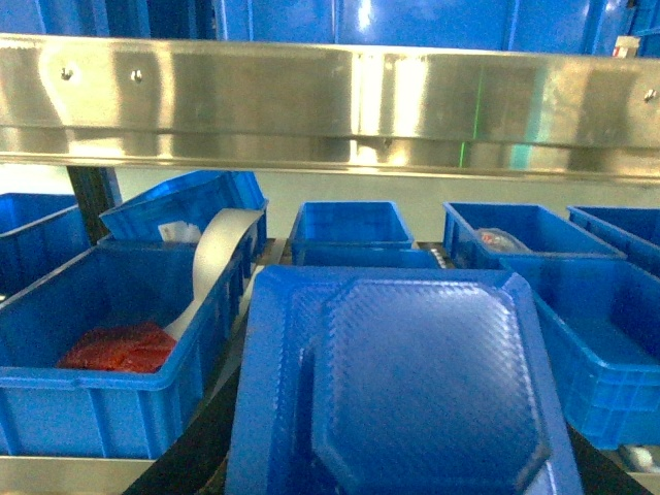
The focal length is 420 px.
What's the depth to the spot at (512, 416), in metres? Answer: Roughly 0.061 metres.
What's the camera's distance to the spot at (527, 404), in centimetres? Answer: That's 6.2 centimetres.
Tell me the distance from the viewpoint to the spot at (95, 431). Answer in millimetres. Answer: Maybe 583 millimetres.
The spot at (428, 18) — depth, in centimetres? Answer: It's roughly 32.3 centimetres from the lens.
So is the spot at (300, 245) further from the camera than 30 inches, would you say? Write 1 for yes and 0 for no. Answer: 1
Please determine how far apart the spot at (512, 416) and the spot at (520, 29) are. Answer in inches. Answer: They're about 14.0 inches apart.
